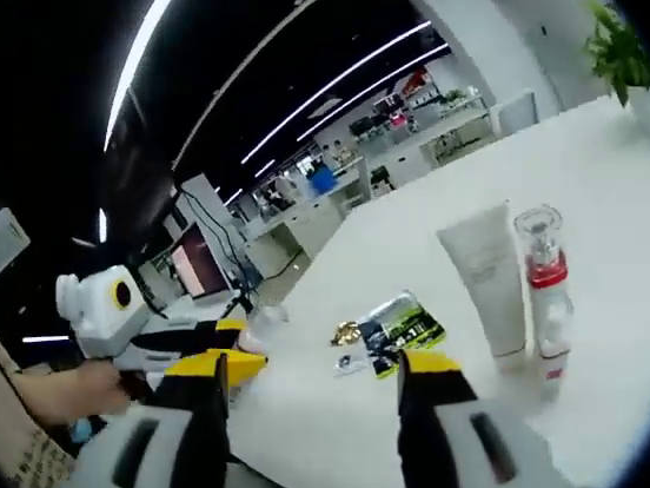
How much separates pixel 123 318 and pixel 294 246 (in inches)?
162.36

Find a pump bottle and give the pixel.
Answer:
[543, 281]

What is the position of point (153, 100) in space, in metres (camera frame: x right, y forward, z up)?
(-1.928, 1.962, 1.646)

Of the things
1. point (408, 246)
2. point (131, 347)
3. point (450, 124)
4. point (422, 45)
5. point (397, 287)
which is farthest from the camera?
point (422, 45)

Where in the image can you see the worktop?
[597,198]

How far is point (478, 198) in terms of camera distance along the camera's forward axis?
0.558m

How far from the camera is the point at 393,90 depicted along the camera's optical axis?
4573mm

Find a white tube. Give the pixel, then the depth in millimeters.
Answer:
(488, 281), 164 millimeters

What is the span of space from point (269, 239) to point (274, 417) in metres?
3.734

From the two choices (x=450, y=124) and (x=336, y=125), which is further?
(x=336, y=125)

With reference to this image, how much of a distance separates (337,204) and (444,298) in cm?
257.1

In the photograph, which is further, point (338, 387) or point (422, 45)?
point (422, 45)

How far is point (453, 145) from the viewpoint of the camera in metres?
3.797

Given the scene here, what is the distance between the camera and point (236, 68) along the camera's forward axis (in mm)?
2262

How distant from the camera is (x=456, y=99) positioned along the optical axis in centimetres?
376.3

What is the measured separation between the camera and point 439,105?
3.877m

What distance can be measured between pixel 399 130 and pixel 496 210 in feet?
14.272

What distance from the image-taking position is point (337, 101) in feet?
16.310

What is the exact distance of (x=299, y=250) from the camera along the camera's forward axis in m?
4.284

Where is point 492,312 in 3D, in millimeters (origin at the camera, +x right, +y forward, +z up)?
(145, 172, -59)
